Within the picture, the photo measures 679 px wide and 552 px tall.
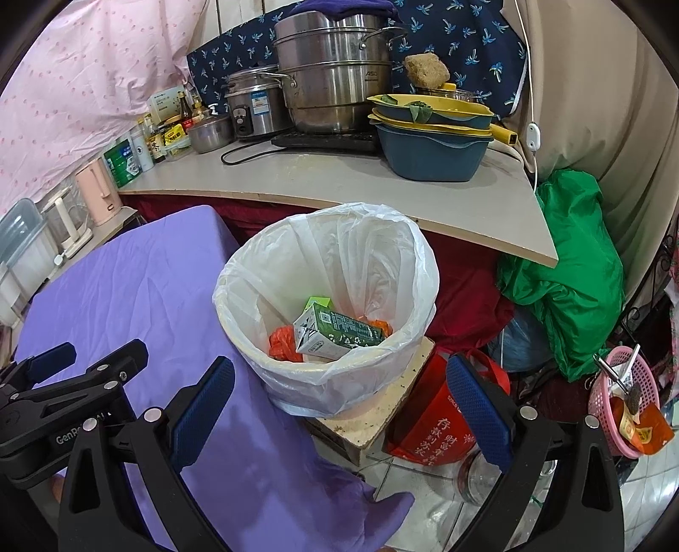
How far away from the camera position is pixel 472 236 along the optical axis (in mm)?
314

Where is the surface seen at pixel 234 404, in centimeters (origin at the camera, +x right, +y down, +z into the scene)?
(-10.1, 11.2, 21.7)

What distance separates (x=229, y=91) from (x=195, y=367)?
2.734 feet

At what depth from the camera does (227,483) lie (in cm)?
16.0

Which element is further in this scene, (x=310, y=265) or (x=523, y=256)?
(x=310, y=265)

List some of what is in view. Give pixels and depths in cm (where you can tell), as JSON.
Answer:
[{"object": "white plastic bag", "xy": [255, 272], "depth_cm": 34.7}, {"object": "green bag", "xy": [569, 272]}, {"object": "pink basket", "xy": [624, 404]}, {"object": "red bag", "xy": [441, 416], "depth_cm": 54.4}, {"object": "light green tea box", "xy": [320, 300]}, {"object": "purple-covered table", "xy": [140, 289], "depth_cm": 32.9}]

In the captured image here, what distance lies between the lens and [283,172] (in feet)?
1.633

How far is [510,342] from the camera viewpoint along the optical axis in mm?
548

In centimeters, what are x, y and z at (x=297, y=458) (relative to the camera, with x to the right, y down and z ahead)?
(-4.6, 18.0, 22.9)

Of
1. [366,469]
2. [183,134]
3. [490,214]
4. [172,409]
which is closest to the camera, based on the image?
[172,409]

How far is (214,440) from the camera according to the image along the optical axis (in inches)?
7.44

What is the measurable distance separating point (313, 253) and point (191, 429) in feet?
1.141

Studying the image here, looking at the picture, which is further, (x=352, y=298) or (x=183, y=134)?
(x=183, y=134)

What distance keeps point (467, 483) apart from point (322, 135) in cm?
104.5

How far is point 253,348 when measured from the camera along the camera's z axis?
23.1 centimetres

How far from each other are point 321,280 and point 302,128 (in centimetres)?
40.1

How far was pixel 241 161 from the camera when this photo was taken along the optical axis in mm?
585

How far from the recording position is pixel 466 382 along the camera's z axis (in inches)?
3.52
